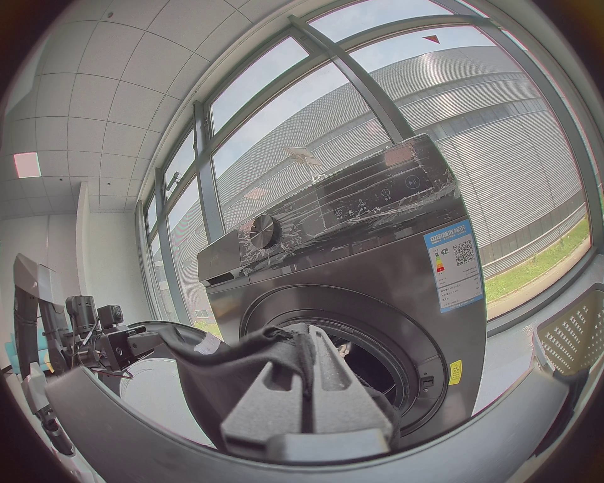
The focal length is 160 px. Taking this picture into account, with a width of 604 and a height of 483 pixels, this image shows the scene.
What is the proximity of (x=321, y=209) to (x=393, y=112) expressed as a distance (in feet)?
2.51

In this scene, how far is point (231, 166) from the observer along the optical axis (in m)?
1.33

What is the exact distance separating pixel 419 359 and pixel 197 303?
2.15 meters

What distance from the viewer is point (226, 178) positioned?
1.37m

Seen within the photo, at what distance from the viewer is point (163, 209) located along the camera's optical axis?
6.730 ft

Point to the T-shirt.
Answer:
(220, 371)

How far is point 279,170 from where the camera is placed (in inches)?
42.56

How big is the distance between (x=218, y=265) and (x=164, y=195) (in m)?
2.73

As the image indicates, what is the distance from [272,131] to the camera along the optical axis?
1105 mm

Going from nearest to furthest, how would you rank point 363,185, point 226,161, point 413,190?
1. point 413,190
2. point 363,185
3. point 226,161

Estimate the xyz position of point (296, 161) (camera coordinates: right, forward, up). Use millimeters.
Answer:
(-40, 1015, 526)

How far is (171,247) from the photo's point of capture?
2.00 m

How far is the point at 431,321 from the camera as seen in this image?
0.17 m

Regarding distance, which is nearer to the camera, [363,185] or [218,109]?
[363,185]

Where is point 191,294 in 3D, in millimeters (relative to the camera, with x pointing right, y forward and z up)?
(-1373, 1735, -664)

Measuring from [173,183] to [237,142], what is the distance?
1212 millimetres

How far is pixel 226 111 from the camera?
1.31 m
